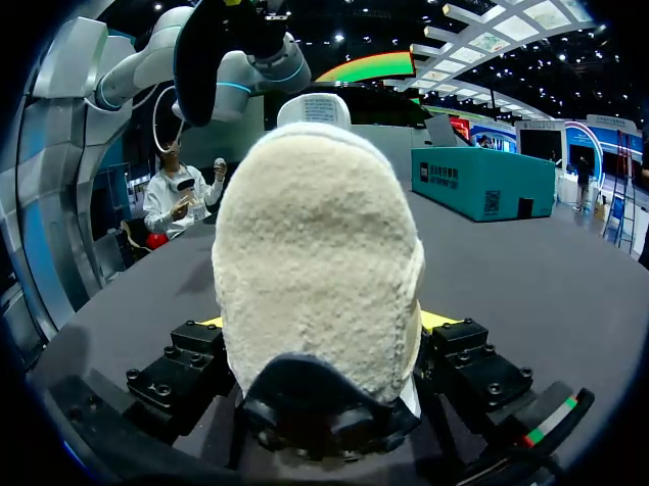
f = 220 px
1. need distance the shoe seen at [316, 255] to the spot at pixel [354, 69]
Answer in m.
6.2
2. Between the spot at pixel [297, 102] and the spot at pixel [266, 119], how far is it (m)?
2.6
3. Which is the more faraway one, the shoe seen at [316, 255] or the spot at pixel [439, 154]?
spot at pixel [439, 154]
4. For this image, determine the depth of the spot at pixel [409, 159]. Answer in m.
2.4
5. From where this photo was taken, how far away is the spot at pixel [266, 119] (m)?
2.3
